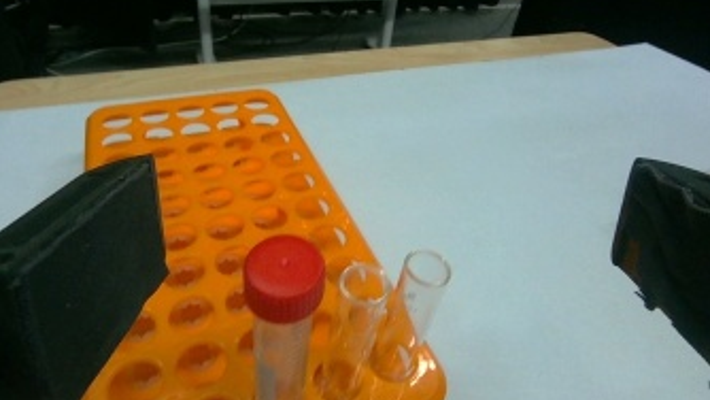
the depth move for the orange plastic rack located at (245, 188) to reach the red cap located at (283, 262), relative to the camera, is closer
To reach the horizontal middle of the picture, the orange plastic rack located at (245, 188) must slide right.
